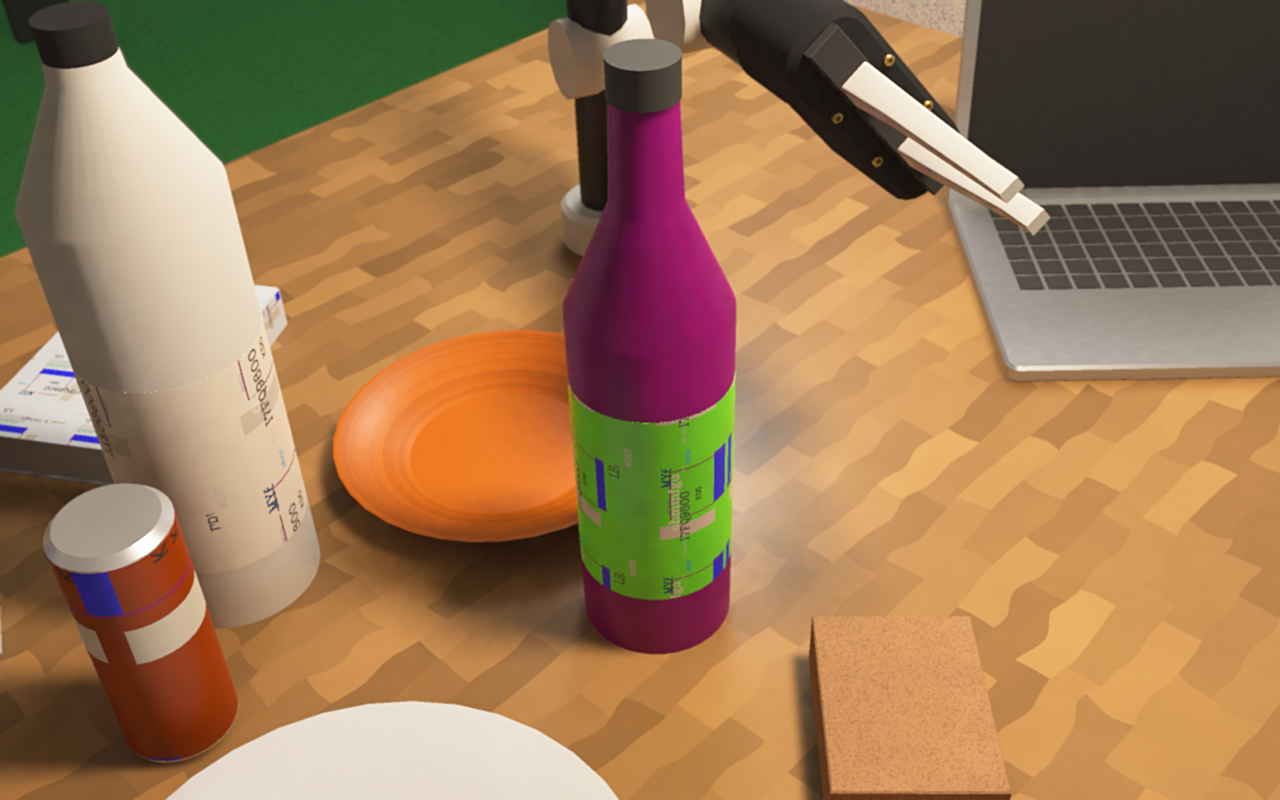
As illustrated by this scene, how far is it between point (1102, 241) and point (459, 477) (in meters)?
0.488

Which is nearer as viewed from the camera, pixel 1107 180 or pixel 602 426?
pixel 602 426

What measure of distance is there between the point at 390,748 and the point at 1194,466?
1.566ft

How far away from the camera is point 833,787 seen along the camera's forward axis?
55.6 centimetres

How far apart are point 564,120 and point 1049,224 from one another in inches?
16.51

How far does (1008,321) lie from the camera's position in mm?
853

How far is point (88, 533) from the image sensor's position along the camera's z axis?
542mm

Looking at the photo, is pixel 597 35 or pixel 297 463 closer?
pixel 297 463

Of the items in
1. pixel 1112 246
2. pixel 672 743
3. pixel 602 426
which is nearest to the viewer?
pixel 602 426

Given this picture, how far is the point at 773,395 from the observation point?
81.8 cm

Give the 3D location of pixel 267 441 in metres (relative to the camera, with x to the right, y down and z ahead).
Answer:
(-0.181, 0.020, 0.635)

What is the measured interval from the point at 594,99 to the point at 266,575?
0.394m

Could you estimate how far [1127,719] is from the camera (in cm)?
61.7

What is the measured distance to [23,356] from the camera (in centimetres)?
87.3

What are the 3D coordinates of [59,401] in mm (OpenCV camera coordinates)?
(-348, 1, 785)

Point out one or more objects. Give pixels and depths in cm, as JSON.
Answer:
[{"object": "bottle", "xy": [651, 379], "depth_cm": 54.9}]

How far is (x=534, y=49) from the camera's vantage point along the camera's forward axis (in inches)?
49.02

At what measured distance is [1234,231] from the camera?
931mm
